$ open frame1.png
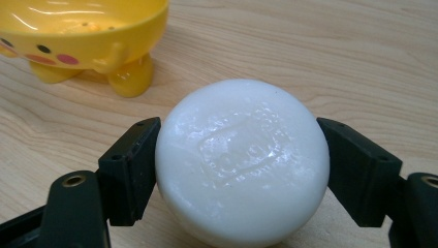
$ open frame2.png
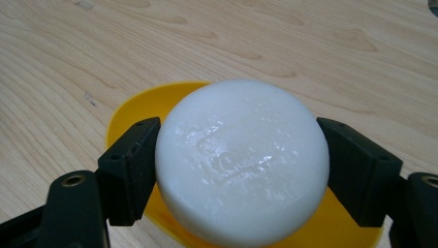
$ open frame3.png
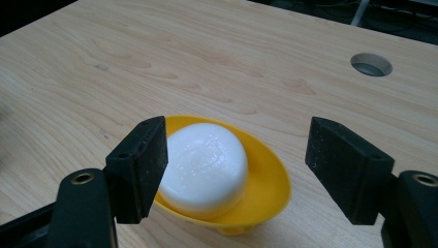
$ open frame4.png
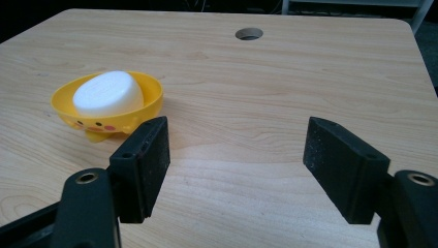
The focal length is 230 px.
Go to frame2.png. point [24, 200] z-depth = 15.2 centimeters
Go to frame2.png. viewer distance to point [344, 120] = 16.5 centimeters
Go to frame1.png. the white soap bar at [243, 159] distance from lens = 7.2 centimeters
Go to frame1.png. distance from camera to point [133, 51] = 12.3 centimeters
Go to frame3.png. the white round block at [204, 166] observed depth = 14.8 centimeters
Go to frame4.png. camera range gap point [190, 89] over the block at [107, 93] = 9.1 centimeters
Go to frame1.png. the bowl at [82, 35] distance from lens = 10.4 centimeters
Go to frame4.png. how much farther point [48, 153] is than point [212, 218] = 7.1 centimeters
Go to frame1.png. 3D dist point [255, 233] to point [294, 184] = 1.9 centimeters
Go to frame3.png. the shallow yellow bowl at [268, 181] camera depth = 15.8 centimeters
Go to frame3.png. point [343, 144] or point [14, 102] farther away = Point [14, 102]
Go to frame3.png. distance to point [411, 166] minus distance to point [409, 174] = 14.1 centimeters
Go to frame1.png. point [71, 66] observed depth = 12.6 centimeters
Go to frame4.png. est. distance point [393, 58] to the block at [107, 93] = 36.8 centimeters
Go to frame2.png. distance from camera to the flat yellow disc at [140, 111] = 11.9 centimeters
